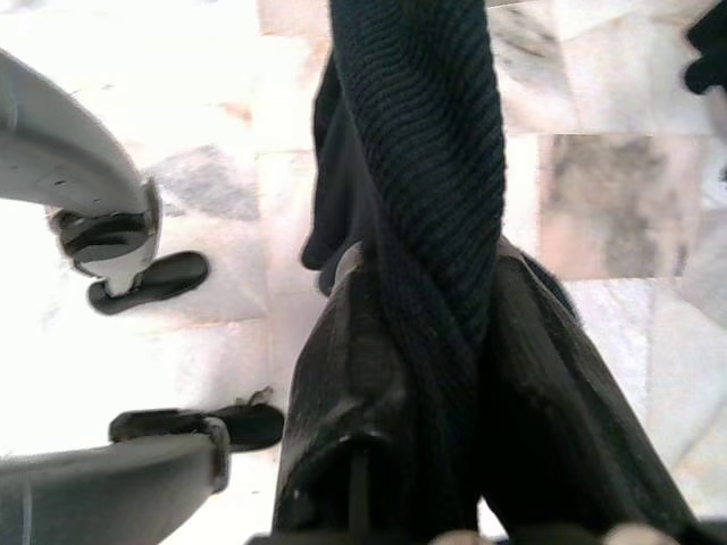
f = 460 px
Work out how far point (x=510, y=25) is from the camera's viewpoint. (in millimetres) Its depth is about 981 millimeters.
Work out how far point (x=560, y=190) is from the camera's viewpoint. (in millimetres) Its depth is about 888 millimeters.
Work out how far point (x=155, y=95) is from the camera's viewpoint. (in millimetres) Its depth is about 844 millimeters.
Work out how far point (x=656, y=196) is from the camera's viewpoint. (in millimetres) Its depth is about 906 millimeters.
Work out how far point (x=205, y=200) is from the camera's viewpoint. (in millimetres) Its depth is about 796 millimeters.
